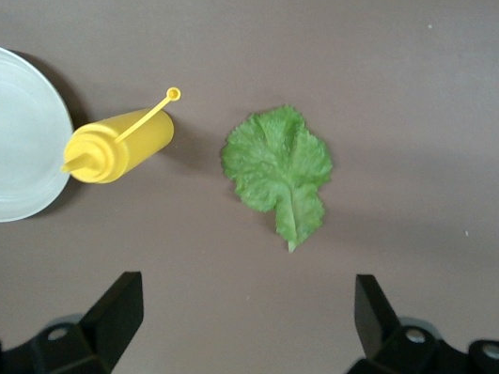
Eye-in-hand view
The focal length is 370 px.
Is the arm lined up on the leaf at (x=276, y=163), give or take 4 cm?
yes
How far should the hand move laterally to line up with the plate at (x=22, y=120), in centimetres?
left 27.3 cm
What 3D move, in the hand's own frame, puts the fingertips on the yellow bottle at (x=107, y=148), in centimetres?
left 11.2 cm / up 4.9 cm / forward 10.9 cm
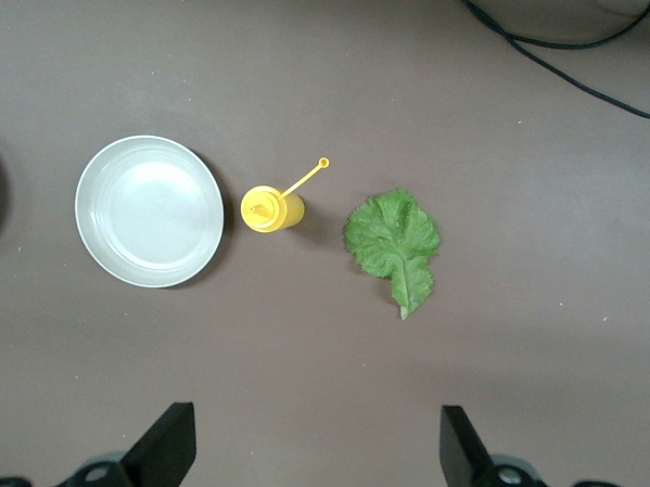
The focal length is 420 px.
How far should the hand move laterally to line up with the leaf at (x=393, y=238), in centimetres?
right 7.2 cm
